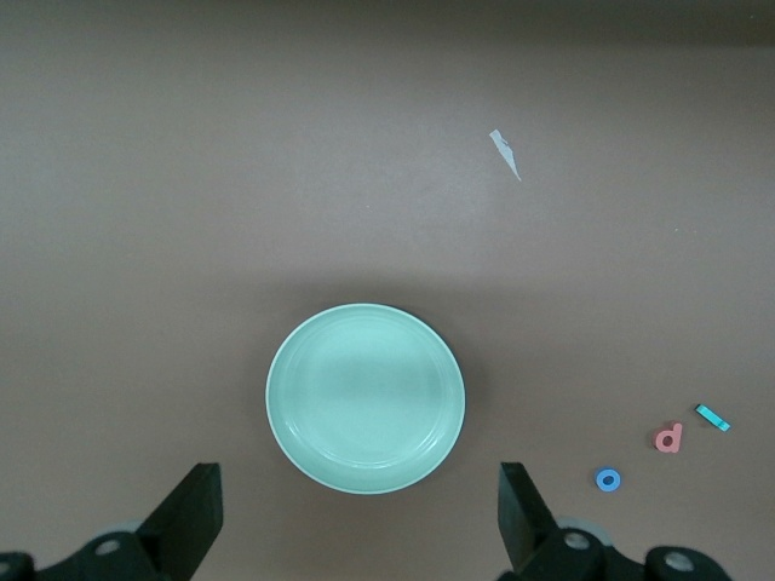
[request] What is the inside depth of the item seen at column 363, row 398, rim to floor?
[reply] 2.2 centimeters
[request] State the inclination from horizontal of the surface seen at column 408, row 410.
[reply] 2°
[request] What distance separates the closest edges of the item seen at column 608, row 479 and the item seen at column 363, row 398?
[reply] 15.5 centimeters
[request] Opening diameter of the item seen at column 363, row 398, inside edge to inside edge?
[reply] 18.7 centimeters
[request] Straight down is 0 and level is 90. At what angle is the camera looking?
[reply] 8°
